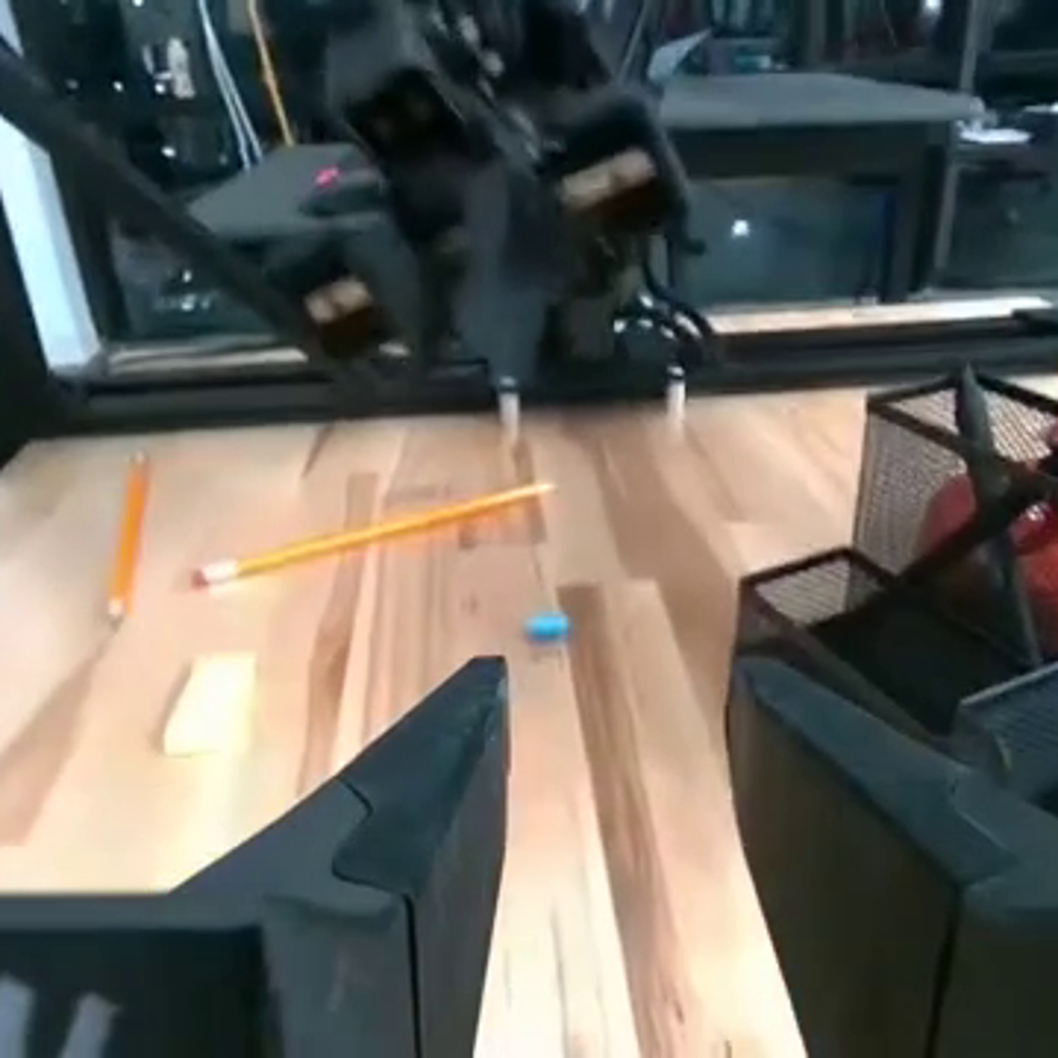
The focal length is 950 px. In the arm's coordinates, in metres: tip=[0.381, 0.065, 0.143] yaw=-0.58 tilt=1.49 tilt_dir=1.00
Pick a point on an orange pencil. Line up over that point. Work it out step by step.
Orange pencil: pixel (221, 571)
Spot straight below the gripper: below the image
Offset right in the image: about -0.164 m
Offset up in the image: about 0.298 m
Image right, in the arm's axes = (cos(yaw), sin(yaw)) = (cos(-0.58), sin(-0.58)) = (0.836, -0.548)
Image up, in the arm's axes = (-sin(yaw), cos(yaw)) = (0.548, 0.836)
Move = offset right * image right + offset up * image up = -0.164 * (0.836, -0.548) + 0.298 * (0.548, 0.836) = (0.026, 0.339) m
Target = tip + move = (0.381, 0.065) + (0.026, 0.339) = (0.407, 0.404) m
Length of the move = sqrt(0.026^2 + 0.339^2) = 0.340 m
Lined up to begin with (within 0.02 m)? 0.340 >= 0.02, so no
